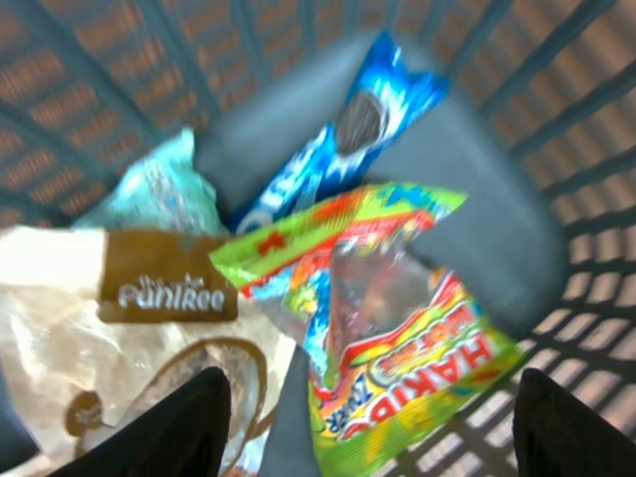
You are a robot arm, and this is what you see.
[request] Is the gripper going to be short of the gummy bag at pixel (384, 319) even after moving 6.1cm in the direction it points?
A) No
B) Yes
[reply] B
[request] I'm aiming for the gummy bag at pixel (384, 319): left or right from here?
A) right
B) left
[reply] A
[request] Where does the gummy pack at pixel (394, 94) sit laterally compared with the fingertips?
[reply] 1.7cm to the right
[request] From what the wrist cam shows, up or down to be dead-on the gummy pack at pixel (394, 94)?
A) up
B) down
[reply] A
[request] Report the distance the gummy pack at pixel (394, 94) lies ahead of the fingertips along the gripper's heading.
A) 22.4cm
B) 33.4cm
C) 49.8cm
D) 74.3cm
[reply] A
